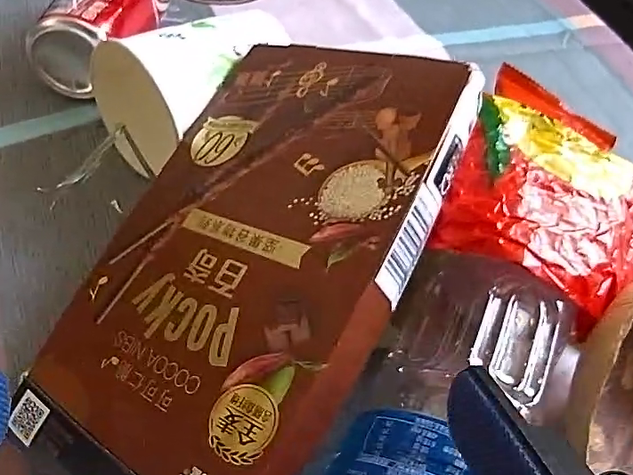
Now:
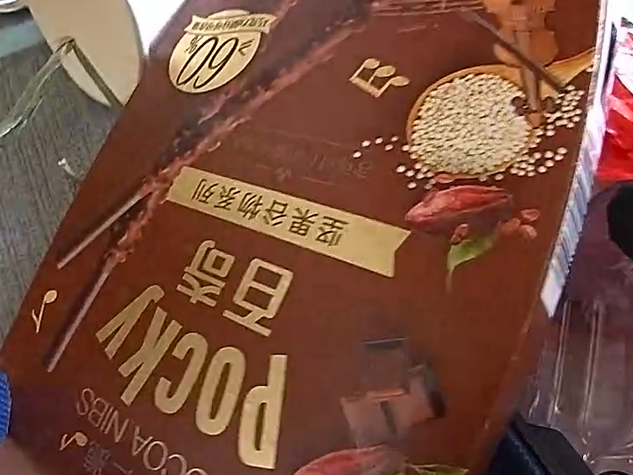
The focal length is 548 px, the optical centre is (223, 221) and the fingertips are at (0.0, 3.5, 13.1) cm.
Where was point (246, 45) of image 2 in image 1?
[238, 139]
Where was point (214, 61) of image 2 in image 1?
[218, 147]
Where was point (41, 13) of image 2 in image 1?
[103, 105]
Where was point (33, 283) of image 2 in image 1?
[91, 273]
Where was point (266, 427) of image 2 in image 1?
[224, 345]
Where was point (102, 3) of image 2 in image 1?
[150, 107]
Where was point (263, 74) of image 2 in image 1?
[246, 158]
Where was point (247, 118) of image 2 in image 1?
[233, 182]
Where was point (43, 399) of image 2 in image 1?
[91, 340]
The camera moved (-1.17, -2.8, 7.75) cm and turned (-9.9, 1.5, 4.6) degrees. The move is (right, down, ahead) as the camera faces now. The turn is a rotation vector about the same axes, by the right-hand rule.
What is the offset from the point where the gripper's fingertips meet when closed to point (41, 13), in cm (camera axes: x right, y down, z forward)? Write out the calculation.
In image 1: (103, 105)
Lens distortion: too large to triangulate
Estimated depth ~ 16.4 cm
Right of the camera ~ -6.0 cm
Down from the camera ~ -6.8 cm
Offset = (right, down, depth) - fingertips = (-6.0, -6.8, 16.4) - (0.0, 3.5, 13.1) = (-6.0, -10.3, 3.3) cm
If I closed now, would that point be between the fingertips? no
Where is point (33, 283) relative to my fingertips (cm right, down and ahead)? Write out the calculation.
In image 1: (91, 273)
Lens distortion: small
Without the rotation = (91, 273) rotated by (9.9, -1.5, -4.6) degrees = (77, 189)
Shift in y = 189 - 283 = -94 px
Pixels from centre = 189 - 221 = -32 px
Depth = (focal length * move down - pixels from centre * move ahead) / shift = (548 * (-2.8) - (-32) * 7.75) / (-94) = (-1534.4 - (-248)) / (-94) = -1286.4 / (-94) = 13.7 cm
Right of the camera ~ -5.0 cm
Down from the camera ~ 1.6 cm
Offset = (right, down, depth) - fingertips = (-5.0, 1.6, 13.7) - (0.0, 3.5, 13.1) = (-5.0, -1.9, 0.6) cm
If I closed now, would that point be between the fingertips? maybe
